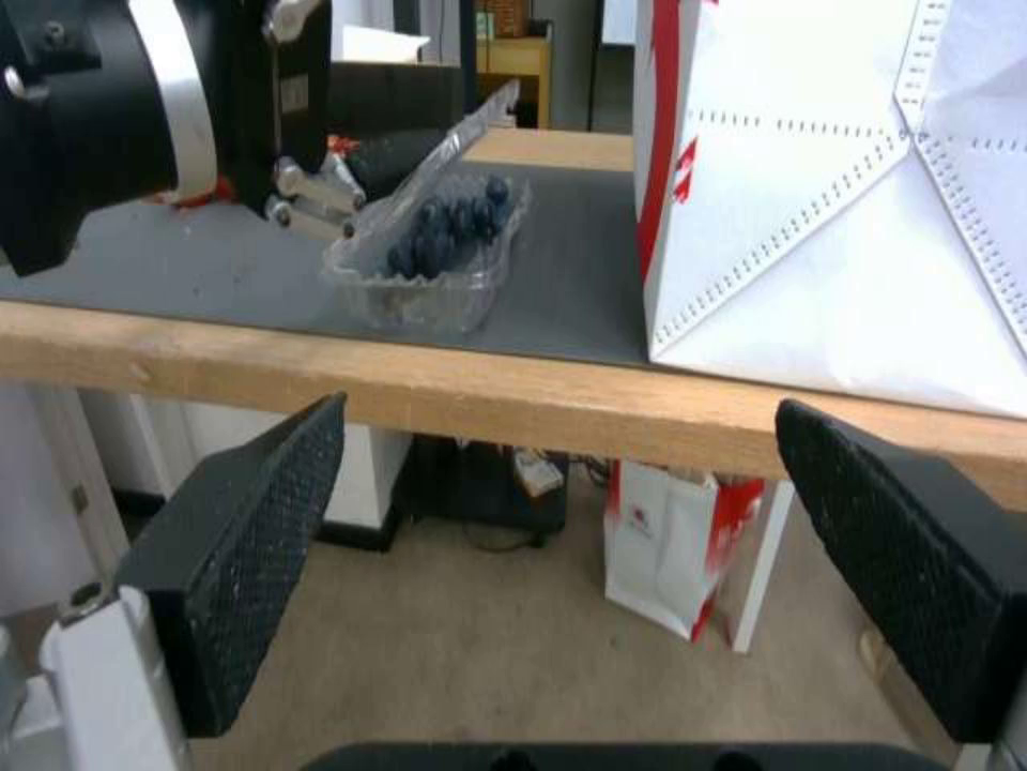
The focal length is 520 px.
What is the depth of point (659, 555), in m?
1.098
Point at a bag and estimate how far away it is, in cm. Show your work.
Position in the image: (672, 526)
Edge pixels: (604, 541), (729, 560)
Size in the image = sqrt((729 - 604)^2 + (560 - 541)^2) = 126 px
Real size ≈ 25.7 cm
Distance = focal length * real size / size in the image = 520 * 25.7 / 126 = 106.1 cm
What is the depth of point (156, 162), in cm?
16.4
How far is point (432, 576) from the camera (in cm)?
123.9
